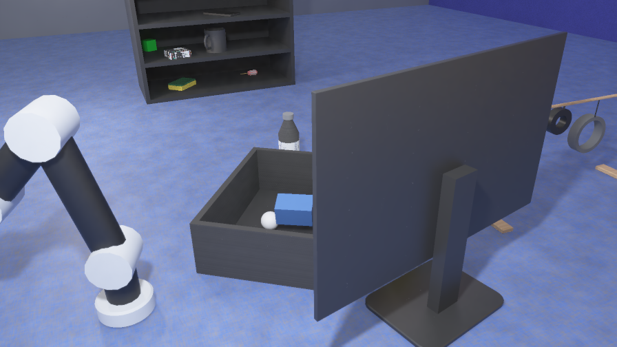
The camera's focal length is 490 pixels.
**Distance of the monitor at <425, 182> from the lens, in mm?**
747 millimetres

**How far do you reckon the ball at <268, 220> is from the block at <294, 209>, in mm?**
76 millimetres

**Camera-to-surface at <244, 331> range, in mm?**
852 millimetres

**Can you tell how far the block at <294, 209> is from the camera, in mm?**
1070 millimetres

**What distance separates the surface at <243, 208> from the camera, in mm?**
1201 millimetres

